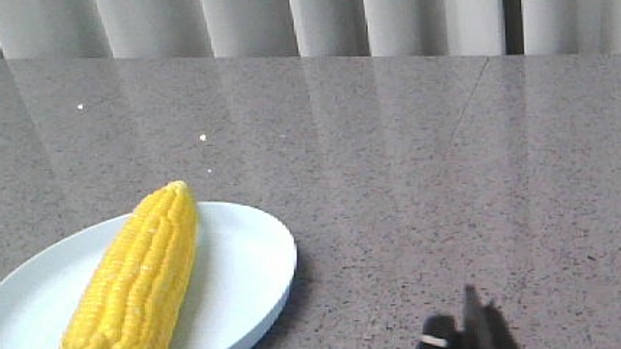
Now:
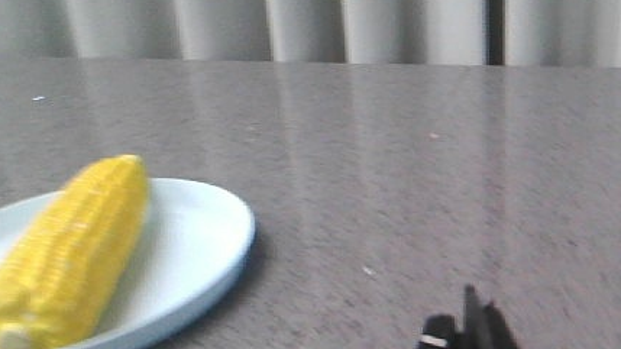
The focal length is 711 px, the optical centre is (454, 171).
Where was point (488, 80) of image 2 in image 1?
[508, 73]
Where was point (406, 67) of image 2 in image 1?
[427, 59]
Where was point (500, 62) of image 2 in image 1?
[518, 51]
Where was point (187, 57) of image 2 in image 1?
[216, 54]
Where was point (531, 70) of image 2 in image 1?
[550, 59]
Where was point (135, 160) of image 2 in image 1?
[181, 187]
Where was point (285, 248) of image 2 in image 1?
[326, 269]
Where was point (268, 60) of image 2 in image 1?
[294, 55]
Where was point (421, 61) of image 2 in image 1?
[442, 52]
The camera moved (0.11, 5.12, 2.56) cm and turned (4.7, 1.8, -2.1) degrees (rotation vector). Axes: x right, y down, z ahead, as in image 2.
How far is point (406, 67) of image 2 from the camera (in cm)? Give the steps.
Same point in image 1: (427, 59)
Lens distortion: small
Without the rotation = (427, 59) rotated by (-4.7, -1.8, 2.1) degrees = (408, 117)
Disparity in y = 117 − 67 = 50 px
Pixels from centre = 117 − 171 = -54 px
Depth = (focal length × move down − pixels from centre × move ahead) ÷ disparity = (711 × 5.12 − (-54) × 2.56) ÷ 50 = (3640.32 − (-138.24)) ÷ 50 = 3778.56 ÷ 50 = 75.6 cm
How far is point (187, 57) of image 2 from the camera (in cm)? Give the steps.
Same point in image 1: (216, 54)
Lens distortion: small
Without the rotation = (216, 54) rotated by (-4.7, -1.8, 2.1) degrees = (197, 103)
Disparity in y = 103 − 57 = 46 px
Pixels from centre = 103 − 171 = -68 px
Depth = (focal length × move down − pixels from centre × move ahead) ÷ disparity = (711 × 5.12 − (-68) × 2.56) ÷ 46 = (3640.32 − (-174.08)) ÷ 46 = 3814.4 ÷ 46 = 82.9 cm
